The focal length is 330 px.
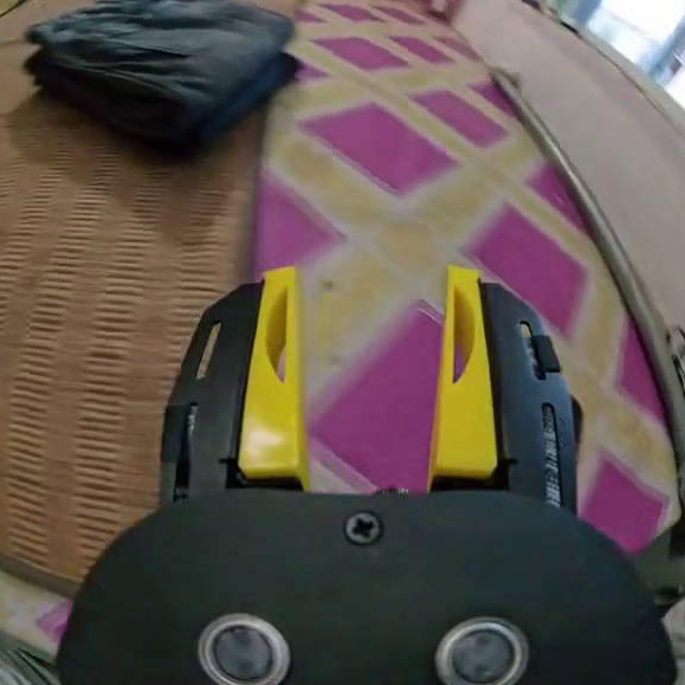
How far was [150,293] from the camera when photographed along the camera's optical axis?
251mm

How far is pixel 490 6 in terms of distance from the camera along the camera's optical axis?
712 millimetres

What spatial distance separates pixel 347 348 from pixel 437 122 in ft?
1.55

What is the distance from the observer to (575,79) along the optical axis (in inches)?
20.12

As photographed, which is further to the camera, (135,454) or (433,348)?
(433,348)

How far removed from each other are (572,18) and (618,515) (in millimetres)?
1214

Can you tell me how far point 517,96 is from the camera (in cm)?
62.8

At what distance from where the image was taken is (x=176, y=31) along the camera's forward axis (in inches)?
11.12

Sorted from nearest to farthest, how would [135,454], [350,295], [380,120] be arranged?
1. [135,454]
2. [350,295]
3. [380,120]

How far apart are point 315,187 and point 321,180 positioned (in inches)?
0.60

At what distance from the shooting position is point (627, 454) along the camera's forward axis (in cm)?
32.4

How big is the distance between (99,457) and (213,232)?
0.21 metres

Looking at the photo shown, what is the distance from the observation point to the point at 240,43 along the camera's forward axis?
0.970 ft

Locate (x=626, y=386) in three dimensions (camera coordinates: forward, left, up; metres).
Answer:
(0.367, -0.390, -0.082)

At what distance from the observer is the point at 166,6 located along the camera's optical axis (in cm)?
28.3

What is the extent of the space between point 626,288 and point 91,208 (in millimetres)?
742

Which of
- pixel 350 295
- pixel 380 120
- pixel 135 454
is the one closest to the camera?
pixel 135 454

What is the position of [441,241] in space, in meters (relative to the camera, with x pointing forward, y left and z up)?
(0.373, -0.118, 0.117)

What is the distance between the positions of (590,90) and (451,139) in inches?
17.30

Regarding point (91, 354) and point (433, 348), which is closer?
point (91, 354)

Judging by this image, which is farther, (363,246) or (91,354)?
(363,246)

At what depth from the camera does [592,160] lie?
1.735 ft

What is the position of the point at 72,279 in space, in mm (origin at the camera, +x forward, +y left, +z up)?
(232, 231, 40)
